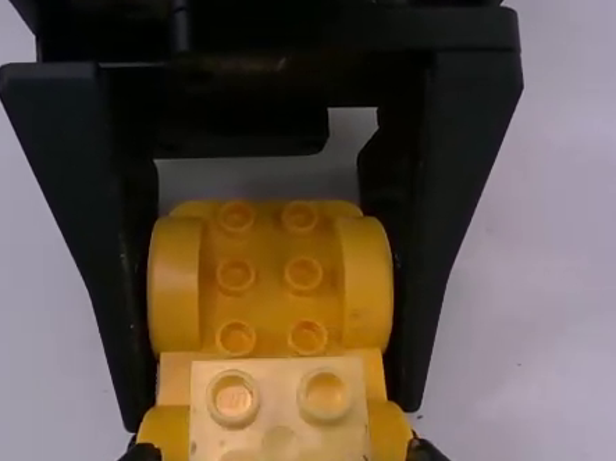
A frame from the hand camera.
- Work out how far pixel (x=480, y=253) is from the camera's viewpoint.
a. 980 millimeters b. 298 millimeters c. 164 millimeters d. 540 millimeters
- c. 164 millimeters
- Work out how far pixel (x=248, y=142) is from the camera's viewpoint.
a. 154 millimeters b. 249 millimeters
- a. 154 millimeters
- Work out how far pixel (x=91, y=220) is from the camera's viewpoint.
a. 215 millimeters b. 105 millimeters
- b. 105 millimeters
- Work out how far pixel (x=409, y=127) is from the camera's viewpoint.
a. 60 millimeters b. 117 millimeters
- b. 117 millimeters
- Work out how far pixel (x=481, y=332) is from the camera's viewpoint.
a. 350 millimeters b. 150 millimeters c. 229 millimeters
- b. 150 millimeters
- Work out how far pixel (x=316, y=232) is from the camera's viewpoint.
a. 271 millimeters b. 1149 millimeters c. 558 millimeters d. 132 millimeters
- d. 132 millimeters
